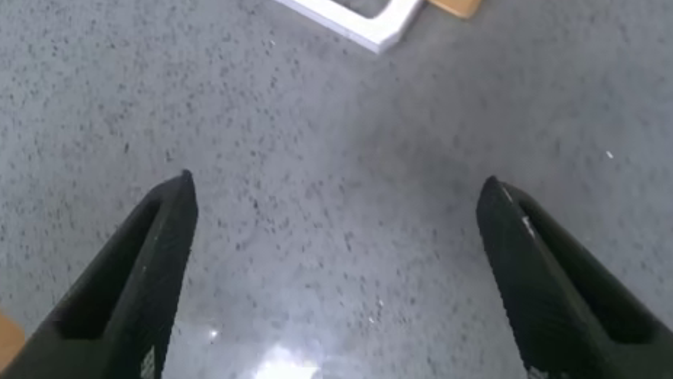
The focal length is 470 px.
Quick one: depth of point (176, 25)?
348 millimeters
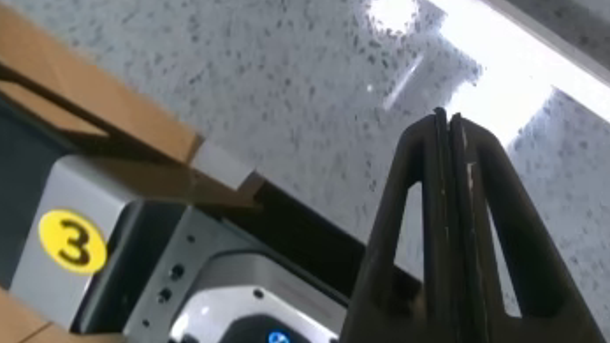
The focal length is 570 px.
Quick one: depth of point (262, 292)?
388 millimeters
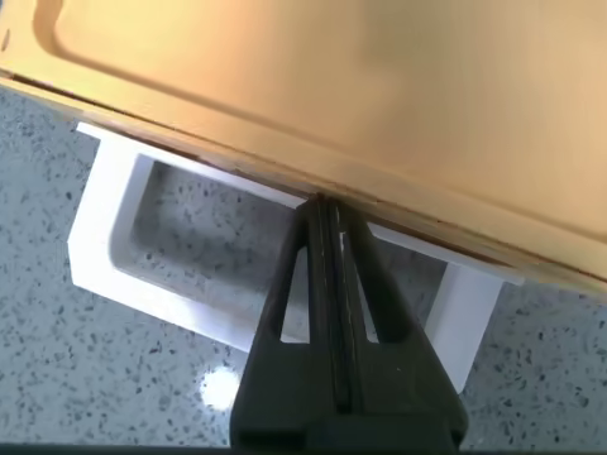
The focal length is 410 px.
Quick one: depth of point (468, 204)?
101 millimeters
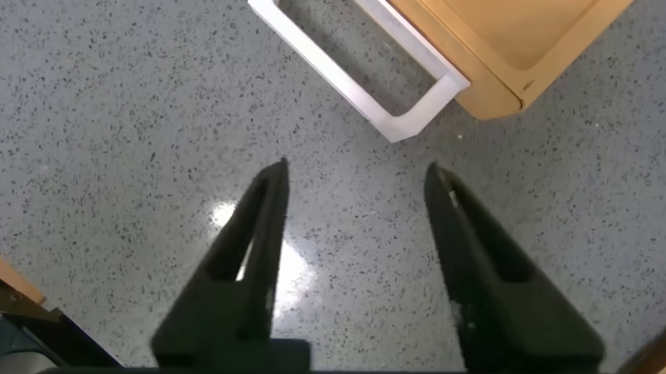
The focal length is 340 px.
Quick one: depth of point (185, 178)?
273 millimeters
